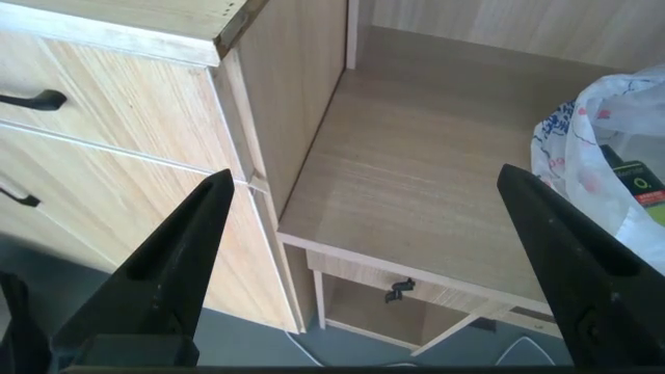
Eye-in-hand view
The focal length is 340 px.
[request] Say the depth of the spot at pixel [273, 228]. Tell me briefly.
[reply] Seen from the camera, the spot at pixel [273, 228] lies at a depth of 16.5 in.
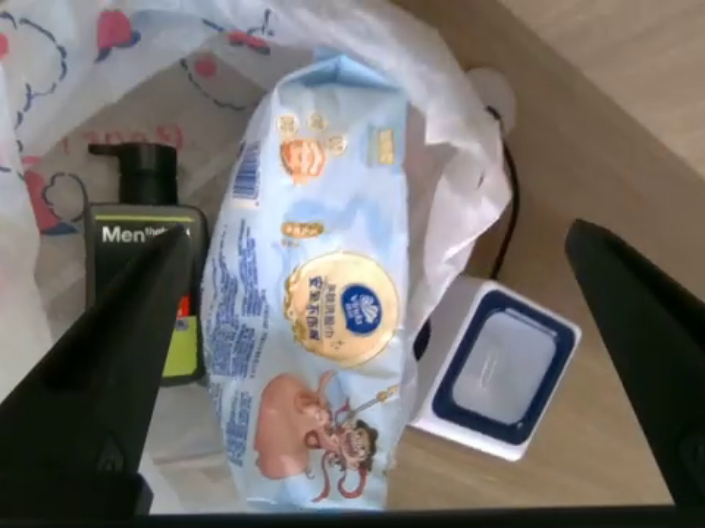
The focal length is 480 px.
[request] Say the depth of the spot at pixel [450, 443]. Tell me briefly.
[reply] Seen from the camera, the spot at pixel [450, 443] lies at a depth of 14.3 in.
